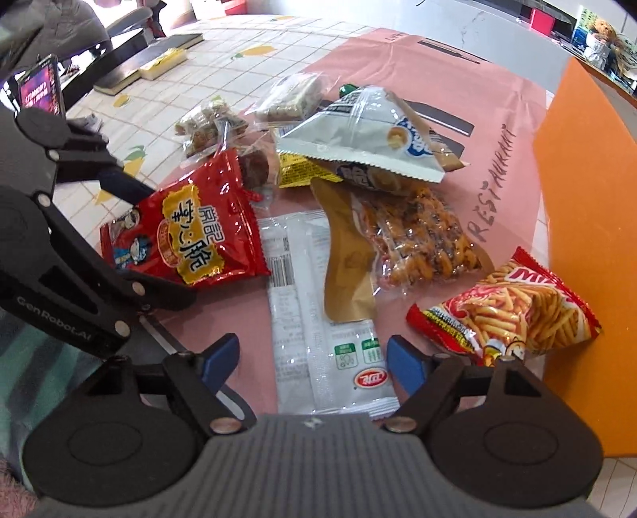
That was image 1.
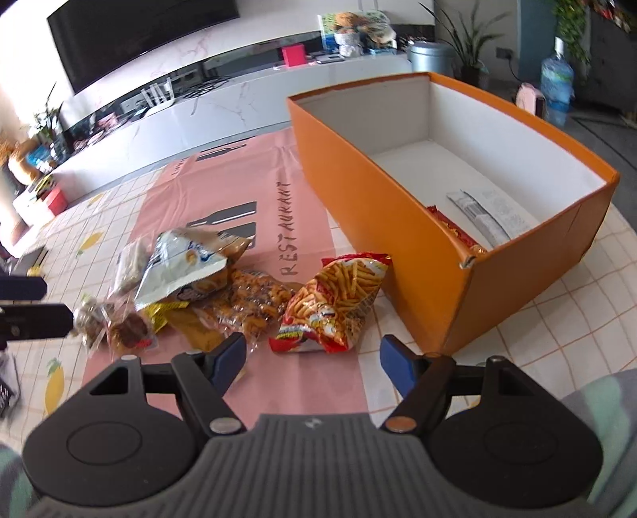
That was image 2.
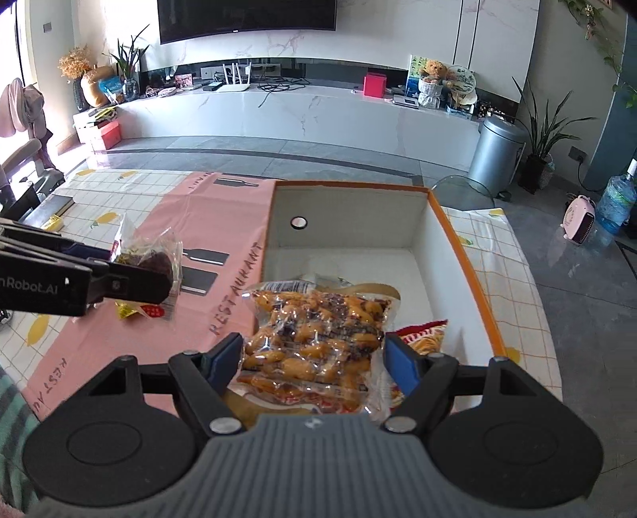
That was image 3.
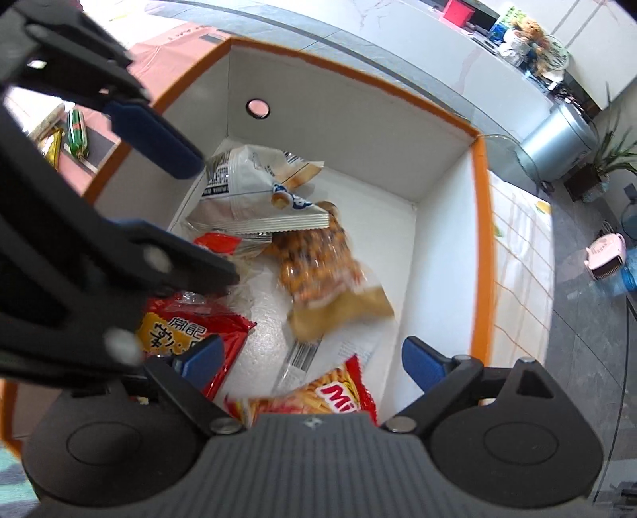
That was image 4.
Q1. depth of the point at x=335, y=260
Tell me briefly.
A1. Depth: 22.8 cm.

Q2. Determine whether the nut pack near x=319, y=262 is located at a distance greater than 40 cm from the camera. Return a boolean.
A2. False

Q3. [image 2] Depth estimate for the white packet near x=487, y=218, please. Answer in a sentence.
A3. Its depth is about 27.1 cm.

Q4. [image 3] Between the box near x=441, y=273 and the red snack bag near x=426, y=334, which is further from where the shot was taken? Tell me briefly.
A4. Farther: the box

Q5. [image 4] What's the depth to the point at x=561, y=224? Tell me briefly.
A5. Looks like 105.2 cm.

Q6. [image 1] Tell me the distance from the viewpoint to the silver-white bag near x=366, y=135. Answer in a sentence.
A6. It's about 15.2 cm away.

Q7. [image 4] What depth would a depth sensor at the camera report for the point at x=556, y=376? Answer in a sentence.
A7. Its depth is about 74.6 cm.

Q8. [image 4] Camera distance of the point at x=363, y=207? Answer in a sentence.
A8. The depth is 27.7 cm.

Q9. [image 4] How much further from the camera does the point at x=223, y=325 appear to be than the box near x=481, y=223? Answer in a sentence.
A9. My estimate is 3.5 cm.

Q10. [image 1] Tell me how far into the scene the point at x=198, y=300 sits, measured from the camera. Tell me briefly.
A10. Looks like 17.6 cm.

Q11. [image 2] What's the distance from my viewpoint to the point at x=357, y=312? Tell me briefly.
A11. Close to 21.4 cm.

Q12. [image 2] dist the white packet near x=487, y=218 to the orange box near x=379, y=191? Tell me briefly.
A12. Just about 16.5 cm.

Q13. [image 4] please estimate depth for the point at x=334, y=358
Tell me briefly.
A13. Approximately 21.6 cm.

